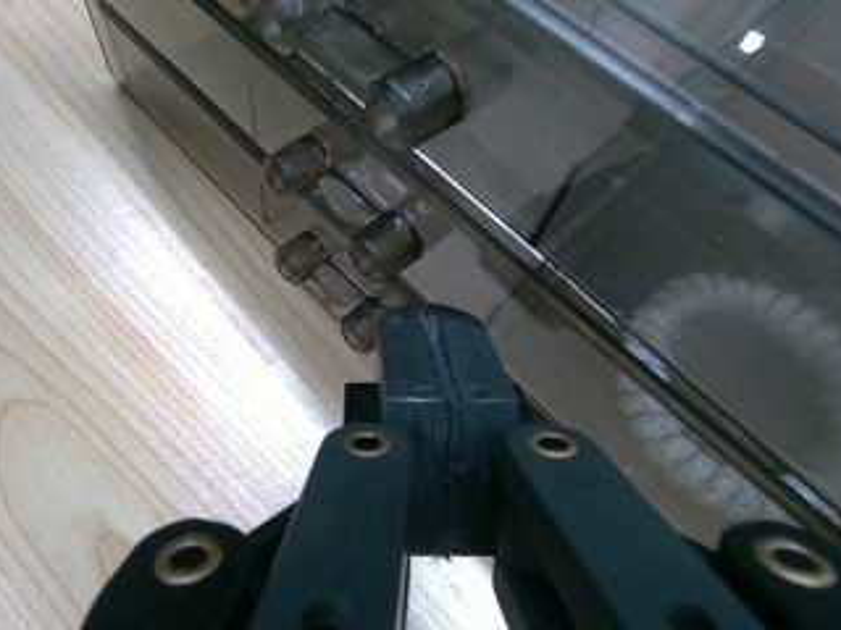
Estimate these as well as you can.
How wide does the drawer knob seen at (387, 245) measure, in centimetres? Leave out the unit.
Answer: 1.1
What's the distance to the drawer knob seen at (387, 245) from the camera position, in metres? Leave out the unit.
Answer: 0.091
